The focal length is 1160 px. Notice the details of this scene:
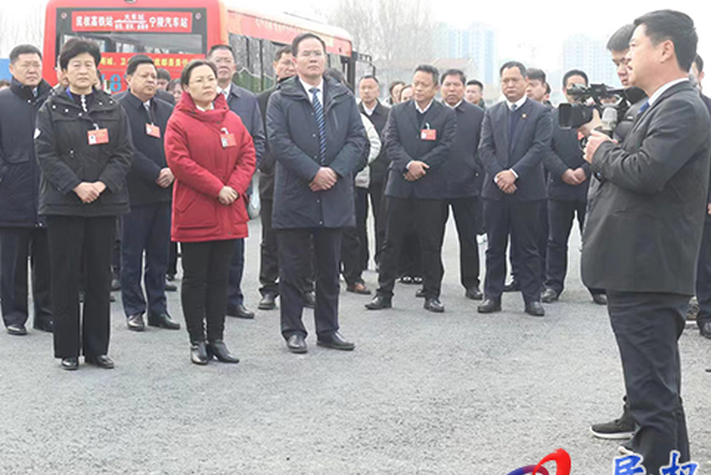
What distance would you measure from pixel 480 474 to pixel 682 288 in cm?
130

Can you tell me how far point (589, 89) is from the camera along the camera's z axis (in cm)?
512

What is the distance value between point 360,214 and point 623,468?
681 centimetres

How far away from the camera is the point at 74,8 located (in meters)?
17.1

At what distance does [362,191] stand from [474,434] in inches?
220

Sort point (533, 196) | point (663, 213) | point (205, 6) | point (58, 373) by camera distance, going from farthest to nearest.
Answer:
point (205, 6) > point (533, 196) > point (58, 373) > point (663, 213)

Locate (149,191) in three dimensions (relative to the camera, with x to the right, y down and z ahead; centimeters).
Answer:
(-151, -34, 851)

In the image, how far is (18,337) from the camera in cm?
799

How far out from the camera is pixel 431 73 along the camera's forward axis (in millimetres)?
9766

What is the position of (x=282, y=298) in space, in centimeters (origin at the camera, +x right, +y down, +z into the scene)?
(-49, 41, 783)

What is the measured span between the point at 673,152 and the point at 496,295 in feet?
17.4

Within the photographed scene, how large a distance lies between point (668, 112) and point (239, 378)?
3433 mm

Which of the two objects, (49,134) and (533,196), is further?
(533,196)

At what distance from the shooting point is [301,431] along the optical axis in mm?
5706

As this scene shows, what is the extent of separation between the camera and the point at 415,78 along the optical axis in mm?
9643

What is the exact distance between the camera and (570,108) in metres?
4.87

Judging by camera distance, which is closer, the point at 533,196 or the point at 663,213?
the point at 663,213

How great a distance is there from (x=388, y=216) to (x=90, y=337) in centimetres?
345

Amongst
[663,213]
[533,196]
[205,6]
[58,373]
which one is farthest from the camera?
[205,6]

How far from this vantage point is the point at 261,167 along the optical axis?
967 cm

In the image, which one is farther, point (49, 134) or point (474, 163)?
point (474, 163)

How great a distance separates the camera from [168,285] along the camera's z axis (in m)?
10.4

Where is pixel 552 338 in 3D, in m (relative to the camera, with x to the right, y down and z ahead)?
(1.40, 0.72, 8.34)
